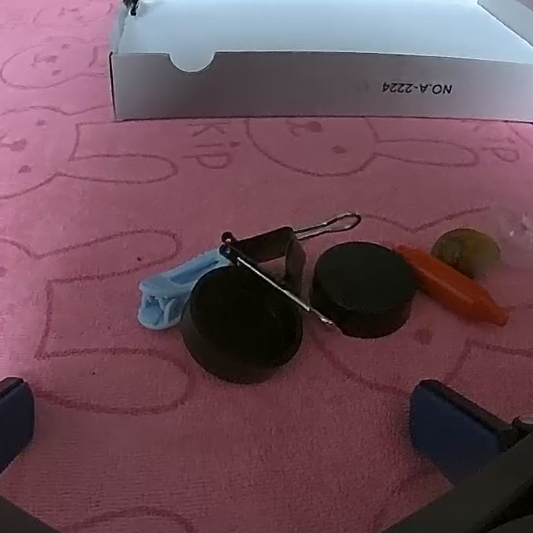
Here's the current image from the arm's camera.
| camera range to the blue clip at pixel [165, 293] | 17 cm |
| closer to camera (the grey box vs the black round cap at pixel [365, 286]) | the black round cap |
| the black round cap at pixel [365, 286] width estimate | 3 cm |
